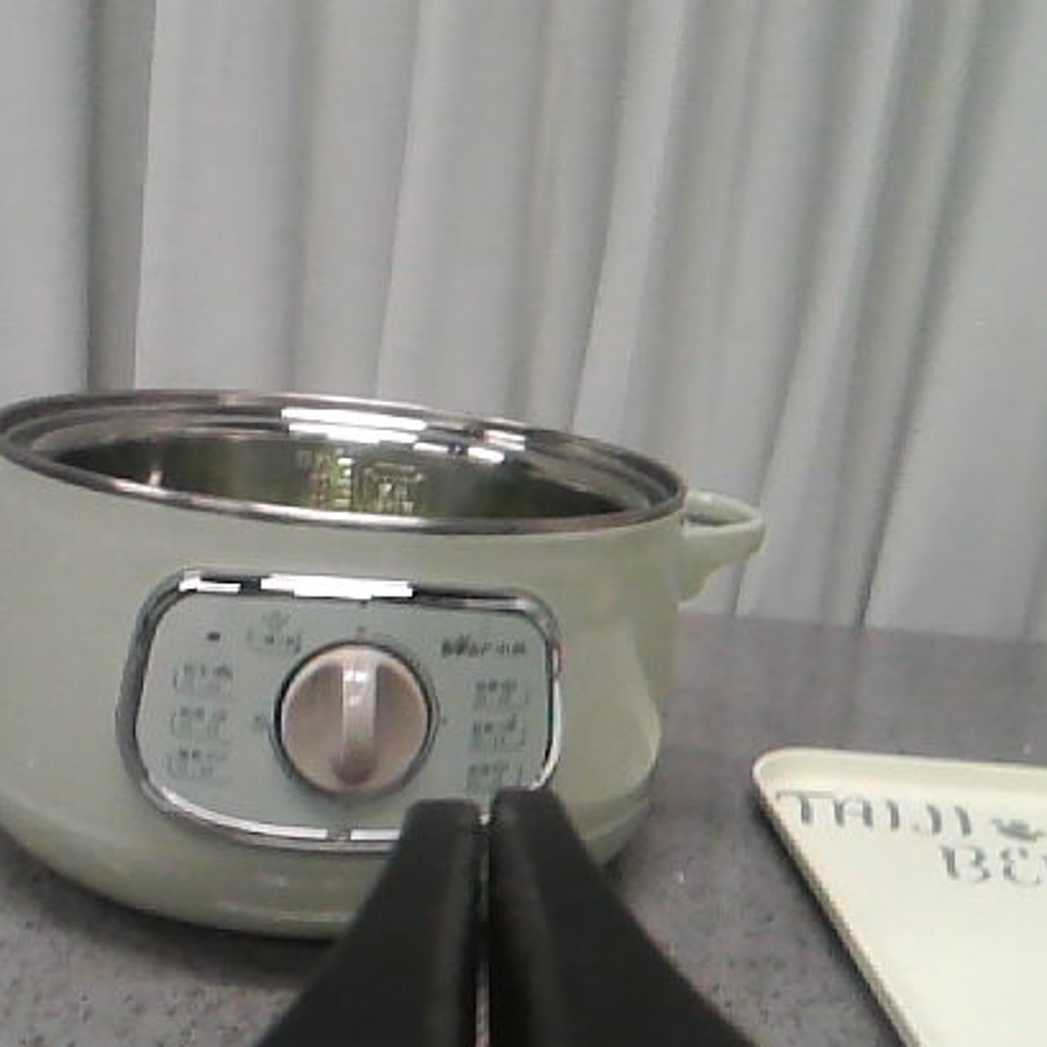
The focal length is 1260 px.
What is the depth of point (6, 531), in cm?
36.8
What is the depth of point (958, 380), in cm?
78.0
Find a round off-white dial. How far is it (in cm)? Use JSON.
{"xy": [354, 710], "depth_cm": 32.2}
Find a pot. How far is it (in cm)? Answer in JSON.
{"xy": [267, 620], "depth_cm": 32.9}
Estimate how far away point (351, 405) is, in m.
0.551
